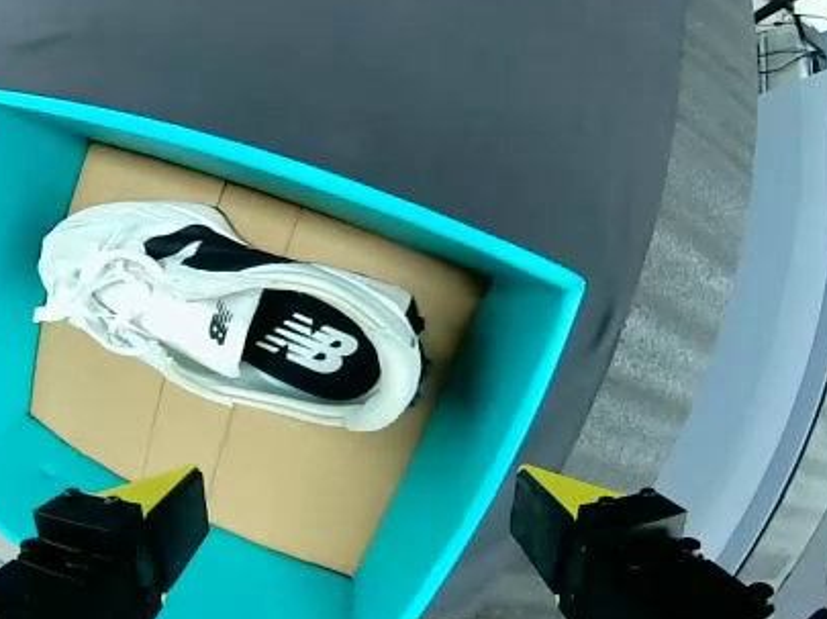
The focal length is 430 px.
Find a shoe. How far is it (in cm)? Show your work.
Position in the image: (233, 321)
Opposite edges: (197, 392), (259, 250)
Apparent size = √((259 − 197)² + (392 − 250)²) = 155 px
True size ≈ 8.6 cm
Distance from the camera = focal length × true size / apparent size = 430 × 8.6 / 155 = 23.9 cm
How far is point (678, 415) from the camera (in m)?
0.325
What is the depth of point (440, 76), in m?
0.298
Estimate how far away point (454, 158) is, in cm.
30.5
